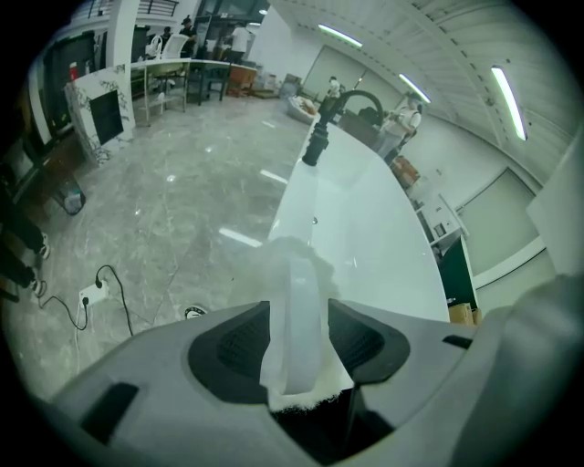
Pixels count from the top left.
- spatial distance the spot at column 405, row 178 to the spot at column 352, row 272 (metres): 4.15
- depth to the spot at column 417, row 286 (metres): 0.51
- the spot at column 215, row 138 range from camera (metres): 1.17
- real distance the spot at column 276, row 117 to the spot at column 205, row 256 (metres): 2.82
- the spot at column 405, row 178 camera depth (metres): 3.24
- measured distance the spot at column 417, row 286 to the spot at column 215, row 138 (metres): 2.03
